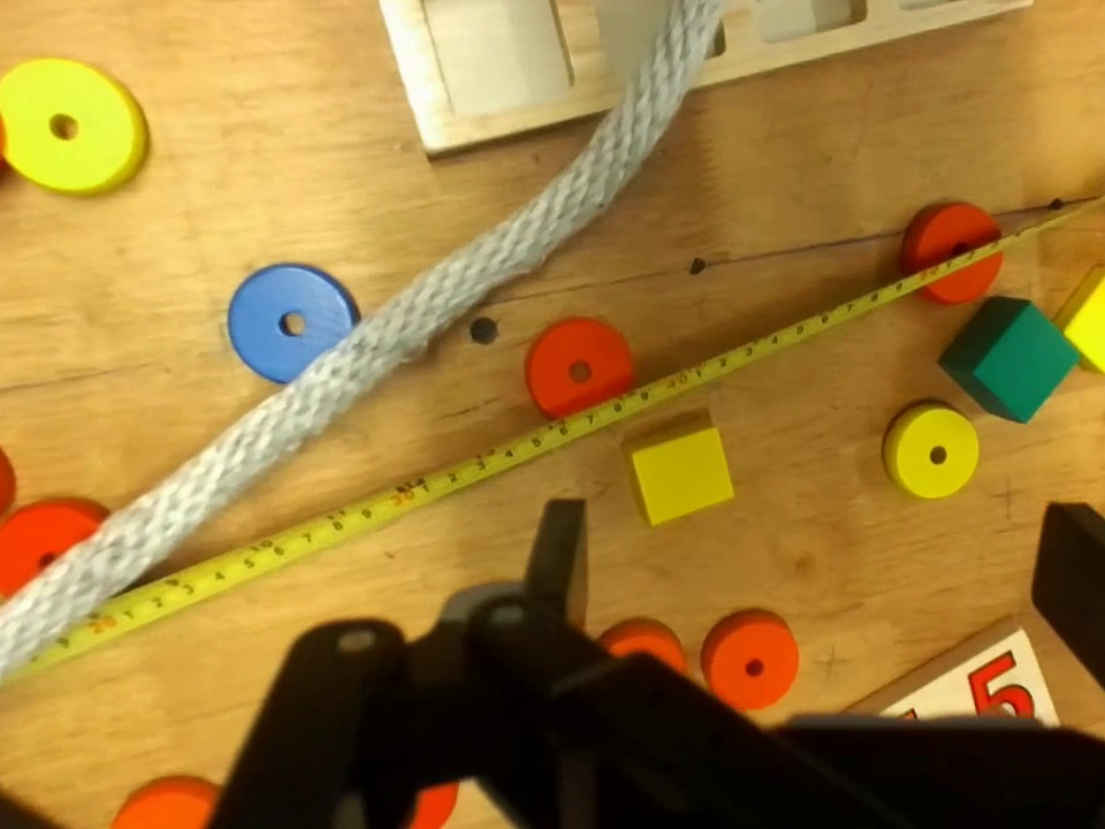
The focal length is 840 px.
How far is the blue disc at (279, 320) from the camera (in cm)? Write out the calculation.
True size ≈ 3.7 cm
Edge pixels: (238, 354), (332, 278)
Size in the image = √((332 - 238)² + (354 - 278)²) = 121 px
Distance from the camera = focal length · true size / size in the image = 840 · 3.7 / 121 = 25.7 cm
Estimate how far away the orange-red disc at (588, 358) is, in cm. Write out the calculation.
True size ≈ 3.6 cm
Edge pixels: (527, 383), (626, 343)
Size in the image = √((626 - 527)² + (383 - 343)²) = 107 px
Distance from the camera = focal length · true size / size in the image = 840 · 3.6 / 107 = 28.3 cm
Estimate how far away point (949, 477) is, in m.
0.32
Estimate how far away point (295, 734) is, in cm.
9.1
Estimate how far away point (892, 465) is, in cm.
32.1
